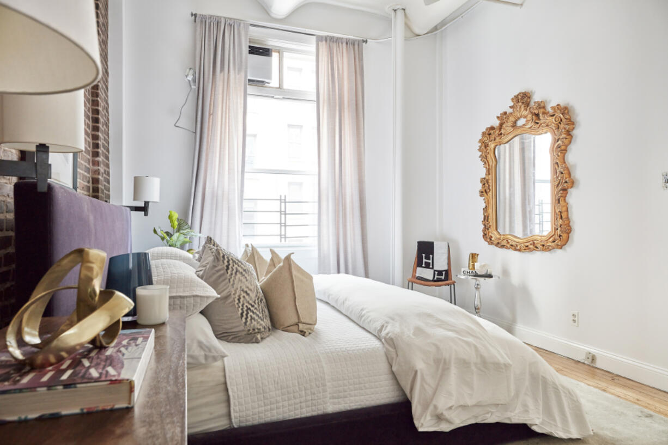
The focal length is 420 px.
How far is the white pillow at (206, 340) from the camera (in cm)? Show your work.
Endpoints: (199, 313), (199, 365)
Actual size ≈ 17.7 cm
Apparent size = 365 − 313 = 52 px
Depth = focal length × actual size ÷ apparent size = 420 × 17.7 ÷ 52 = 143.0 cm
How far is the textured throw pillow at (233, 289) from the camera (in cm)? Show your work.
Endpoints: (212, 240), (243, 343)
Actual size ≈ 43.3 cm
Apparent size = √((243 − 212)² + (343 − 240)²) = 108 px
Depth = focal length × actual size ÷ apparent size = 420 × 43.3 ÷ 108 = 168.4 cm
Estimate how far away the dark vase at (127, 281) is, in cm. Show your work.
Endpoints: (124, 253), (124, 321)
Actual size ≈ 19.5 cm
Apparent size = 321 − 253 = 68 px
Depth = focal length × actual size ÷ apparent size = 420 × 19.5 ÷ 68 = 120.4 cm
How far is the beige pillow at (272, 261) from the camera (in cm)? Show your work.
Endpoints: (270, 248), (264, 277)
Actual size ≈ 15.3 cm
Apparent size = √((270 − 264)² + (277 − 248)²) = 30 px
Depth = focal length × actual size ÷ apparent size = 420 × 15.3 ÷ 30 = 214.2 cm
